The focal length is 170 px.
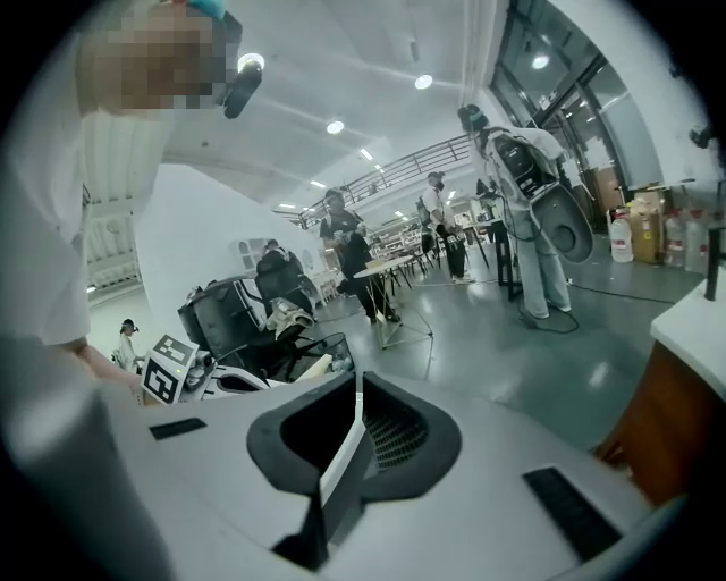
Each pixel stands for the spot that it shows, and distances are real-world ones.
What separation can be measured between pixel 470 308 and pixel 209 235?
4.030 metres

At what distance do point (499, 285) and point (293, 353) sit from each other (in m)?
2.432

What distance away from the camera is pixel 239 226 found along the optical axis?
9.981 feet

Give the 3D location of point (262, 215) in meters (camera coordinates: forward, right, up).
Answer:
(3.689, -2.360, 1.764)

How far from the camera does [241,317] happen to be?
1491mm

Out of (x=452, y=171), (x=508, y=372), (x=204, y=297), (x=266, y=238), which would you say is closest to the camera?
(x=508, y=372)

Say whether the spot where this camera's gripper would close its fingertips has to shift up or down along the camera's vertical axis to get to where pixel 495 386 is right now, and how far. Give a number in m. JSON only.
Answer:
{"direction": "down", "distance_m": 0.460}

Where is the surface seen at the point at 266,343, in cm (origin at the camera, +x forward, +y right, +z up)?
(135.7, -81.7, -49.2)

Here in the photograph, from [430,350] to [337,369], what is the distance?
766 mm

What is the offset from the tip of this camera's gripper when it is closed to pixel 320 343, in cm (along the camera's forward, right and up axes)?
(179.5, -44.2, -59.5)

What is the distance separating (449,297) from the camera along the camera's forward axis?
6.613ft

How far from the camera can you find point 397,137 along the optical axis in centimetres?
551.6

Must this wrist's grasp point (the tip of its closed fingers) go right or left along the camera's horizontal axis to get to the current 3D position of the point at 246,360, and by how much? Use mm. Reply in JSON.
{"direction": "left", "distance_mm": 337}

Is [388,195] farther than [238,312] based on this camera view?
Yes

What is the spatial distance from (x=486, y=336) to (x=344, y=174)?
25.842 feet

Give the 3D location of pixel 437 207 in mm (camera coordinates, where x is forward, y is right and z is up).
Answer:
(2058, 1043, 1073)

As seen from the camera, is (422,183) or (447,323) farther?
(422,183)

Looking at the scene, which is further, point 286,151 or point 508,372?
point 286,151

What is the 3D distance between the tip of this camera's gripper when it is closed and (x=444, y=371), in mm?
1109

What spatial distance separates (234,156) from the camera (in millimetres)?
4429

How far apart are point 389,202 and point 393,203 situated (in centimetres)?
14.6

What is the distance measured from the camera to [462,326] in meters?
1.331

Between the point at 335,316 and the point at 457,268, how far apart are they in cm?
224.5

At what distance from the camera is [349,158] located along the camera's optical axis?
6.316m

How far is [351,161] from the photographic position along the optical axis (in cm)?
636.8

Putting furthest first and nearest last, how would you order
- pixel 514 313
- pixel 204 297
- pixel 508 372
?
pixel 204 297
pixel 514 313
pixel 508 372

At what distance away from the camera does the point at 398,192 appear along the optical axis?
19.585 ft
